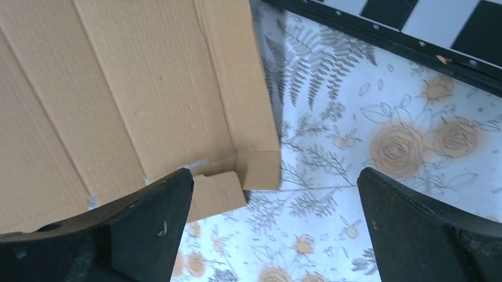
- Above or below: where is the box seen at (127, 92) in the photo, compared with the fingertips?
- above
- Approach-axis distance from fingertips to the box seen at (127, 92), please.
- approximately 103 millimeters
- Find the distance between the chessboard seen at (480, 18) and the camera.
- approximately 190 millimeters
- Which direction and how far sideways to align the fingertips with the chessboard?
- right: 134 millimeters
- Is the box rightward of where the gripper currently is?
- nope
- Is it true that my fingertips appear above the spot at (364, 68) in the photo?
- nope
